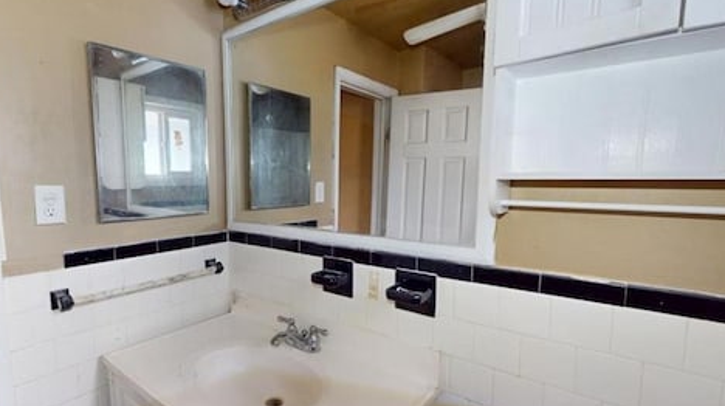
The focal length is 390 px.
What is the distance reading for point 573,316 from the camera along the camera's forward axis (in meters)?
0.95

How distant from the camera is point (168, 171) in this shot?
140cm

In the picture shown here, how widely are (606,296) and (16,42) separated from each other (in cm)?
167

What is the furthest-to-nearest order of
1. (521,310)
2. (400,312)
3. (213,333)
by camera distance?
1. (213,333)
2. (400,312)
3. (521,310)

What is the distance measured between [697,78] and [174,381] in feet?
4.72

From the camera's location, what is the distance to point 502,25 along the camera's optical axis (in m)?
0.97

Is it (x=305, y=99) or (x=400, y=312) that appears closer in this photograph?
(x=400, y=312)

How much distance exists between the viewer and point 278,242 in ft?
4.89

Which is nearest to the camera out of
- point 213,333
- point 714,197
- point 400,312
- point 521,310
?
point 714,197

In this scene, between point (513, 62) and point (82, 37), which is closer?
point (513, 62)

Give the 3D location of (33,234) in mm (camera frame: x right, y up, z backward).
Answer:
(-1003, -96, -1047)

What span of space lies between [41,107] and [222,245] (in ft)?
2.68

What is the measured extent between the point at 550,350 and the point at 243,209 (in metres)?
1.22

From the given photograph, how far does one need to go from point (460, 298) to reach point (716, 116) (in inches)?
24.7

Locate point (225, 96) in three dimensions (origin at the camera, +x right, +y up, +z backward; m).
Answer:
(-0.59, 0.45, -1.60)

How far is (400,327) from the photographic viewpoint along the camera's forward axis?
120 centimetres

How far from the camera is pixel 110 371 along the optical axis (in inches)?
46.2

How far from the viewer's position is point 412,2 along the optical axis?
4.14 feet

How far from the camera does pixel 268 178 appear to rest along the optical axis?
1.66 metres

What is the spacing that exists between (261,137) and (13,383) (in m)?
1.20

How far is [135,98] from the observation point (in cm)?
129

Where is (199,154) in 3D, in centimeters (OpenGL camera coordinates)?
(-67, 20, -151)

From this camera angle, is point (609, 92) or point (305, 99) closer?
point (609, 92)
